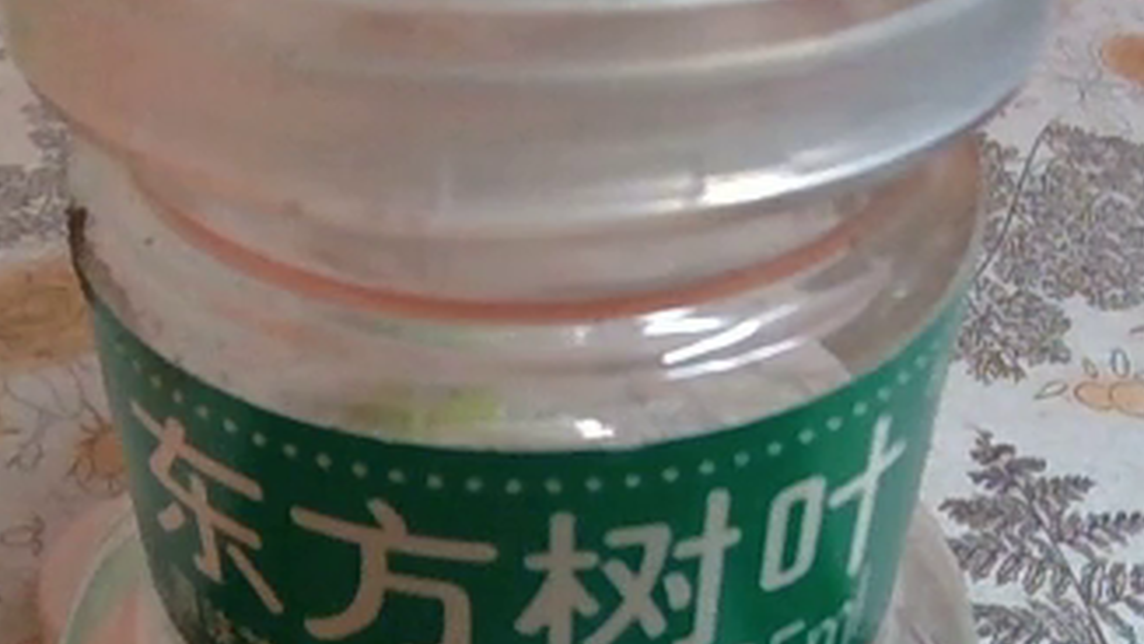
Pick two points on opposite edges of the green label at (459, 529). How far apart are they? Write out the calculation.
Real span ≈ 4.1 cm
Edges: (138, 513), (897, 553)
Span in pixels = √((897 - 138)² + (553 - 513)²) = 760 px
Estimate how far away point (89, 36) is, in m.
0.061
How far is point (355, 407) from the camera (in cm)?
6.0
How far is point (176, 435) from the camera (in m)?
0.066
